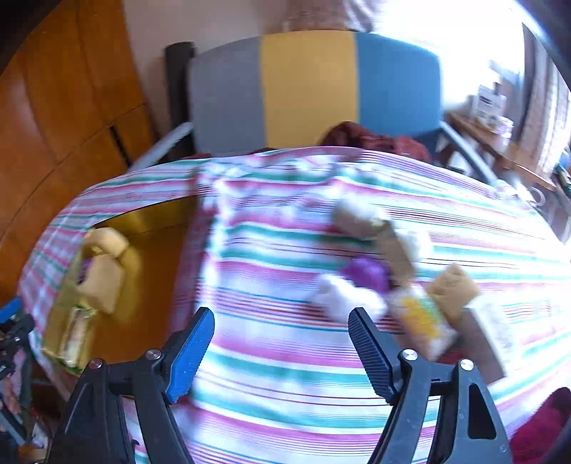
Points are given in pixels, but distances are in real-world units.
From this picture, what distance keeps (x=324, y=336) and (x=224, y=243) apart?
187 mm

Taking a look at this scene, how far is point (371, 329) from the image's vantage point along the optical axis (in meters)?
0.09

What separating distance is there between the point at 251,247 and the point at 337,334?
0.506 ft

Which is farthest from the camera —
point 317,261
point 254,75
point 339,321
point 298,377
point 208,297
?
point 254,75

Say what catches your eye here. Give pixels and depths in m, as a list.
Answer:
- striped cloth [286,375]: 0.177 m

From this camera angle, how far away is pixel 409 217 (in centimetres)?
31.5

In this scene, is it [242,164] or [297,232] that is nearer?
[297,232]

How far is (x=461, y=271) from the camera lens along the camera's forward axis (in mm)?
203

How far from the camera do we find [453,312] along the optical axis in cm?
17.6

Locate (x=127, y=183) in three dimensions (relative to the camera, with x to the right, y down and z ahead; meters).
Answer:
(-0.448, -0.149, 0.498)

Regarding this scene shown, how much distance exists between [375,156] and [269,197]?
0.738ft

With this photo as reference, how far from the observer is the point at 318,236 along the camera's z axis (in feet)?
0.98

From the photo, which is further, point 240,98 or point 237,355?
point 240,98

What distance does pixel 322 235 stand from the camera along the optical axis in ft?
0.98

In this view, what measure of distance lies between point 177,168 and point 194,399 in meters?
0.49

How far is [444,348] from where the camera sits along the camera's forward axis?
15.8 cm

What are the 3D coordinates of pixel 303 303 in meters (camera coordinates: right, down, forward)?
(0.021, 0.079, 0.232)

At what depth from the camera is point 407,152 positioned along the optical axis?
488 millimetres
